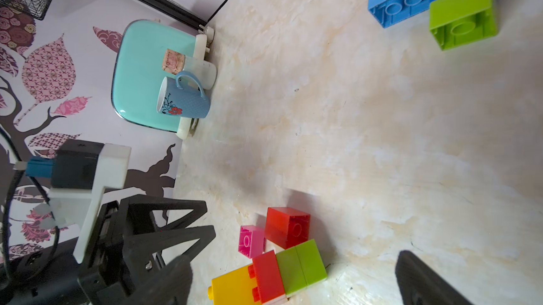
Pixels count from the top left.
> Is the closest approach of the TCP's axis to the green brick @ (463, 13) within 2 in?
No.
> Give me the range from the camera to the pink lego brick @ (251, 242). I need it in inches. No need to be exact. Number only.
11
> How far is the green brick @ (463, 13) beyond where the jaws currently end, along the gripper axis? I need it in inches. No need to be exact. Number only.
4
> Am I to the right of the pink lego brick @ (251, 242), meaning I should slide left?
Yes.
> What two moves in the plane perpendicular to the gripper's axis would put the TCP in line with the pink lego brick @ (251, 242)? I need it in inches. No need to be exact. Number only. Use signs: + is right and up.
-2, -5
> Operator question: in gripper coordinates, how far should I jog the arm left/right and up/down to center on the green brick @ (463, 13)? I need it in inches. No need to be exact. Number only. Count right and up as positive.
4, 4
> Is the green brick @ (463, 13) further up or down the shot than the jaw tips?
Up.
